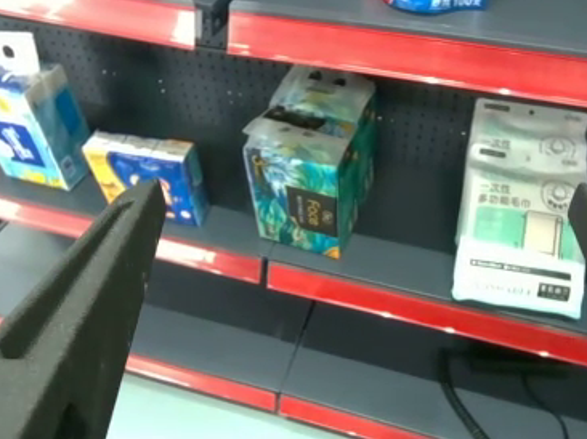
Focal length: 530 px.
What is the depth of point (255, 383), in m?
1.01
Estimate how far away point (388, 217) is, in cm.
84.0
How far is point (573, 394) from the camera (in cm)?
103.6
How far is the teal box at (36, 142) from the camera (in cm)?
79.5
